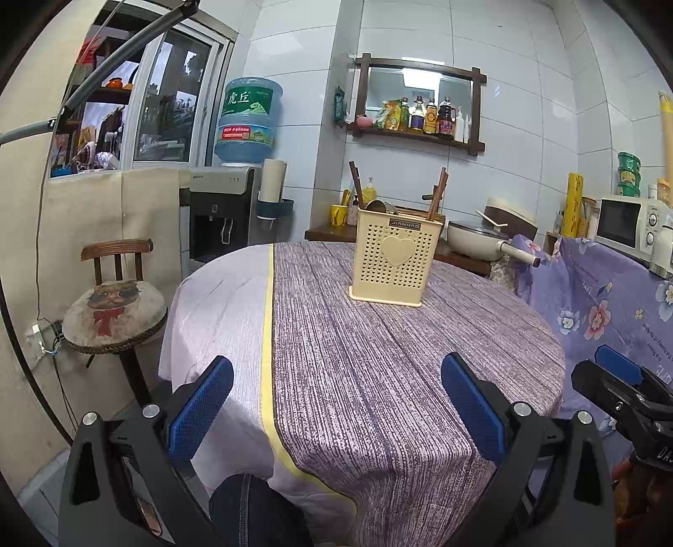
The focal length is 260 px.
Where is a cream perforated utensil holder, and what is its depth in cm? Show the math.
Position in the image: (394, 262)
Edges: (355, 254), (431, 263)
Size in pixels = sqrt((431 - 355)^2 + (263 - 254)^2) = 77 px
Physical size: about 13.1 cm
Depth = focal length * physical size / size in pixels = 260 * 13.1 / 77 = 44.2 cm
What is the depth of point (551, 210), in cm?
109.0
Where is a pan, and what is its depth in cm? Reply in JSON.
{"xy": [475, 244], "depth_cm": 89.3}
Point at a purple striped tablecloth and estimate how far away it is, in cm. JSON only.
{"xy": [379, 358], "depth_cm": 29.3}
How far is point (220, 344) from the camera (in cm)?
27.3
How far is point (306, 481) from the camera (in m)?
0.19
